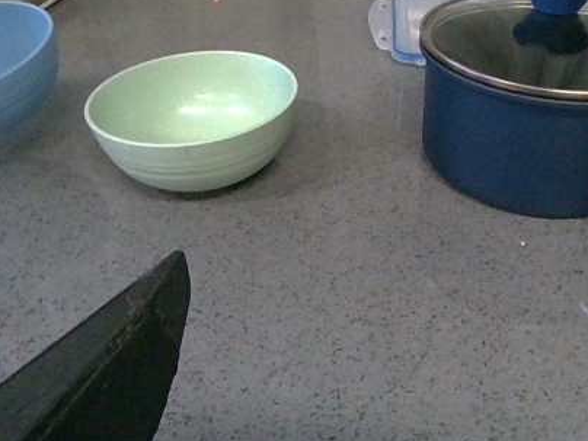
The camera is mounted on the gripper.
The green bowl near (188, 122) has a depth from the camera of 43.0 cm.
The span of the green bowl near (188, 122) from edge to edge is 12.3 cm.
